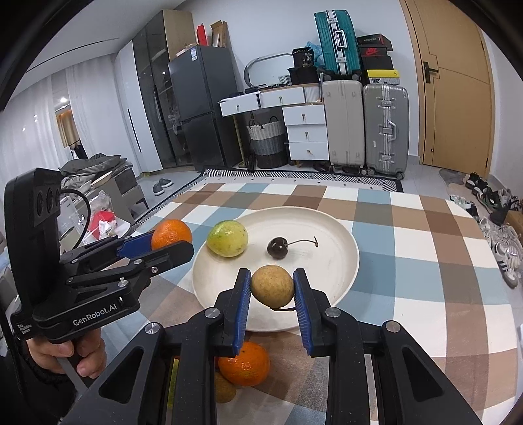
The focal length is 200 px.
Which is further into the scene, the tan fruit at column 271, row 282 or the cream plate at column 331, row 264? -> The cream plate is more distant.
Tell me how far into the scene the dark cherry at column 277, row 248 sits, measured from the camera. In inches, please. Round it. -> 10 in.
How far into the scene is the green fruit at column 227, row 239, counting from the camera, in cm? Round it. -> I'd estimate 24 cm.
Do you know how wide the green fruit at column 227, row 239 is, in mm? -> I'd estimate 49 mm.
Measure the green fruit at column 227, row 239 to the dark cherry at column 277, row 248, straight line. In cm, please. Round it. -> My estimate is 6 cm.
